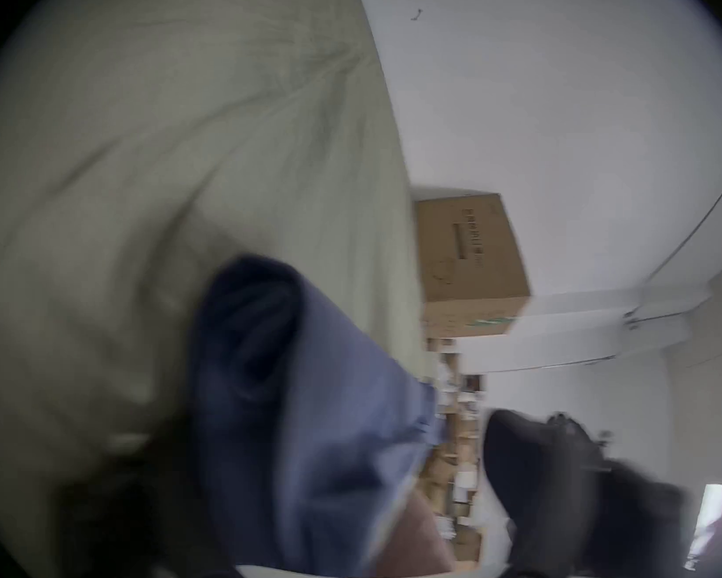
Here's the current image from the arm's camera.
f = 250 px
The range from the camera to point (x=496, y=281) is 97.0 cm.
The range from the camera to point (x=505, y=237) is 105.3 cm.
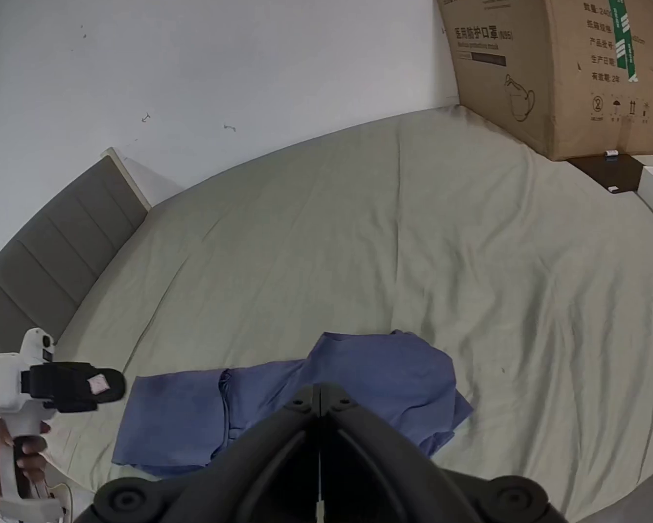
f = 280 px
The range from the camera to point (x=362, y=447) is 6.4 cm.
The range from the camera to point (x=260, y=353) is 36.1 cm.
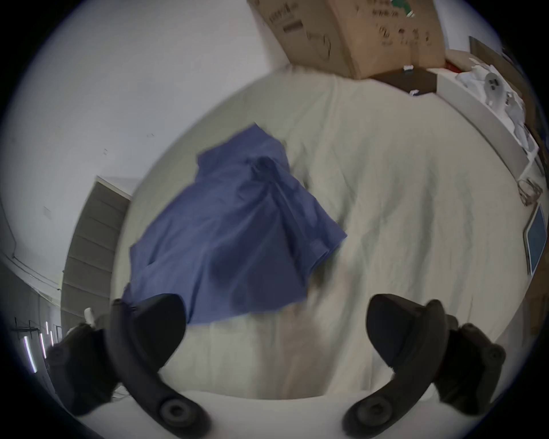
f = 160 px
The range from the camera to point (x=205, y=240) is 26.2 cm.
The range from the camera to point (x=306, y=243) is 18.6 cm.
